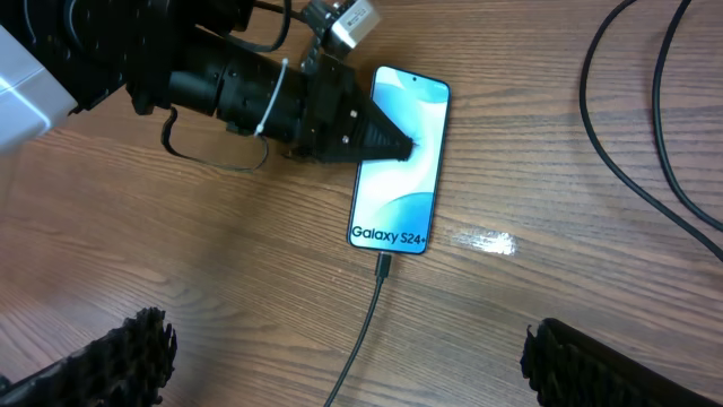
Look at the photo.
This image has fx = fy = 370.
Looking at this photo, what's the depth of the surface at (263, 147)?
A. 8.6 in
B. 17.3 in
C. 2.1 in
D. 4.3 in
B
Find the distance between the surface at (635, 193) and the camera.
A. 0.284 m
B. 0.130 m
A
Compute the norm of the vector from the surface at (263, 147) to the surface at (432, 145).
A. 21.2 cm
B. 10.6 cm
A
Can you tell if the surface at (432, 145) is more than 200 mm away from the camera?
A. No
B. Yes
B
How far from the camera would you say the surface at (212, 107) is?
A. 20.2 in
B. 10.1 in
B
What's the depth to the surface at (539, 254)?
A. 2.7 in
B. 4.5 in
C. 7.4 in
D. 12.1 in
D
